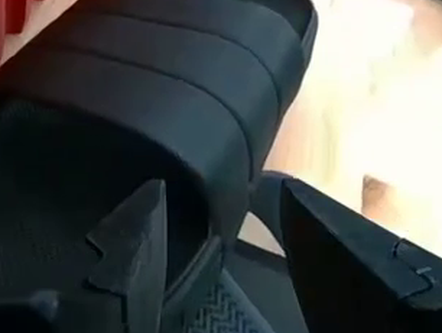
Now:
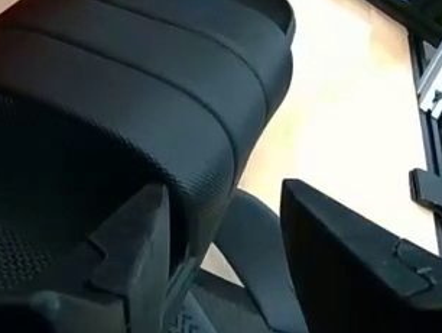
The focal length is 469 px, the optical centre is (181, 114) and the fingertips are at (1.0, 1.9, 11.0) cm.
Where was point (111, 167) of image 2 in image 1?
[145, 161]
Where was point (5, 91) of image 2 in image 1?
[47, 103]
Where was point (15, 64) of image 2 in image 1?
[49, 79]
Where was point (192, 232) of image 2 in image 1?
[213, 216]
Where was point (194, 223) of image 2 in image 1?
[213, 209]
